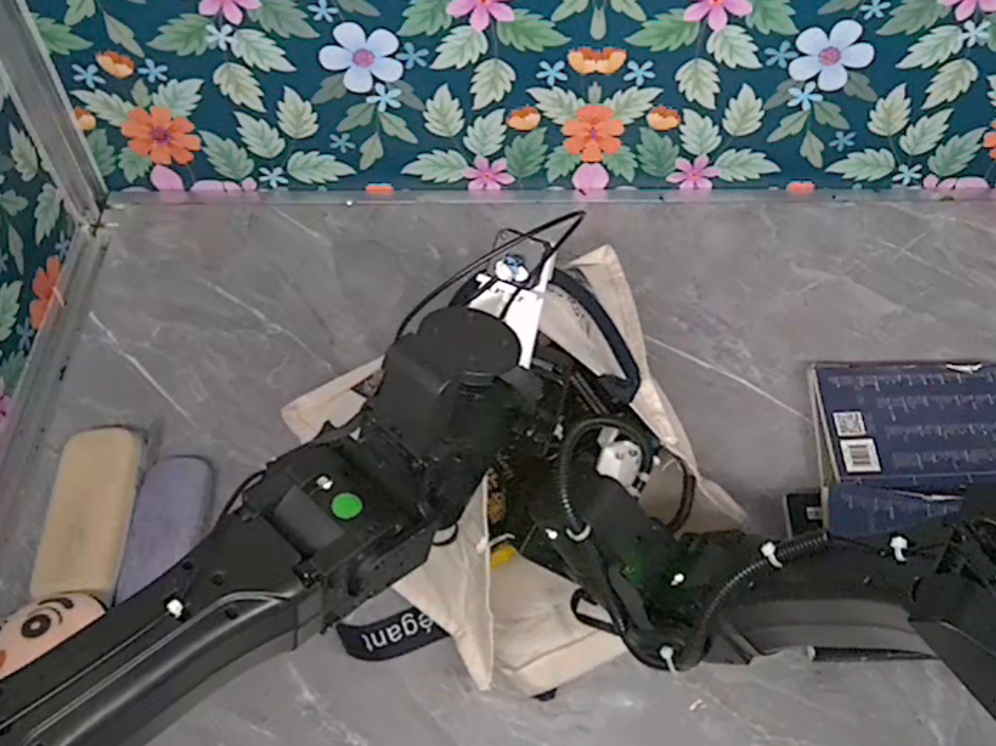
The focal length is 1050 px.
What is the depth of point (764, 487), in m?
0.982
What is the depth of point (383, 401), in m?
0.549
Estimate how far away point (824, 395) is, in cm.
99.9
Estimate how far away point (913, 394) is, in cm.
99.3
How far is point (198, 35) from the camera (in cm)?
109.0
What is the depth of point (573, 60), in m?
1.122
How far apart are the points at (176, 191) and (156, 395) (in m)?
0.308
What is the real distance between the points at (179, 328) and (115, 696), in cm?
70.1
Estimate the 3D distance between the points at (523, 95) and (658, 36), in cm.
16.0
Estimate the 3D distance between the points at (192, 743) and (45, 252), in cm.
62.0
